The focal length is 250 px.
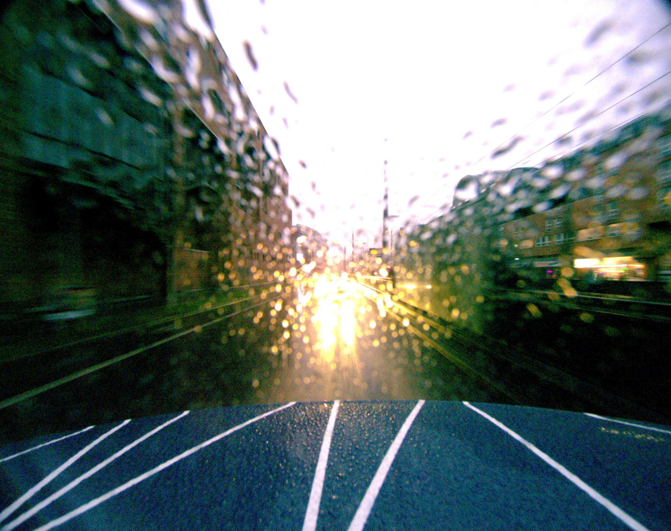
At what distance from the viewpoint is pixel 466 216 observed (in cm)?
6852

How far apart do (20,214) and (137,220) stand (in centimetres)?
300

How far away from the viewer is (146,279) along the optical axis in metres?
14.8

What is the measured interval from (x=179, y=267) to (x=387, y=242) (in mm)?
13366

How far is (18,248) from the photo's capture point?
8193mm

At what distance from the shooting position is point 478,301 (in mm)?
6362

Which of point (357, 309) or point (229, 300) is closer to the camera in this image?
point (357, 309)

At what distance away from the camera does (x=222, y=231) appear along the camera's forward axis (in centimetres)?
2425

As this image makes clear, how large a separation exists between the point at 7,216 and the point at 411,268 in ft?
43.0

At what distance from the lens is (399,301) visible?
1070 cm

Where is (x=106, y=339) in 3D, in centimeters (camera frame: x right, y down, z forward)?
(-616, 198, 673)

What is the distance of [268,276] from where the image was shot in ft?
118

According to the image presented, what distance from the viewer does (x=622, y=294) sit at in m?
12.5

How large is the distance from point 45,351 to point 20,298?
14.8 ft

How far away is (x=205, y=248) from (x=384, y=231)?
1695 cm

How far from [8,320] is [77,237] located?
4406mm

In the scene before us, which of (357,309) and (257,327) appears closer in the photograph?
(257,327)

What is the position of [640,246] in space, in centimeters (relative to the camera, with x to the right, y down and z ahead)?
(3475, -209, 2835)

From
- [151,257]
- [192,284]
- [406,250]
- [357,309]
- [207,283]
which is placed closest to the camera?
[406,250]

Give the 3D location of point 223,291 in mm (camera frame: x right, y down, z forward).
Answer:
(-9651, 2261, 21660)

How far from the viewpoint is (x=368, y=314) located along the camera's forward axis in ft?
32.2

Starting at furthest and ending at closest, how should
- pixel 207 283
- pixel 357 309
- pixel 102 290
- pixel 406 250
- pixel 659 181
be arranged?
pixel 659 181, pixel 207 283, pixel 102 290, pixel 357 309, pixel 406 250

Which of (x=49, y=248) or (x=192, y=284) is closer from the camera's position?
(x=49, y=248)
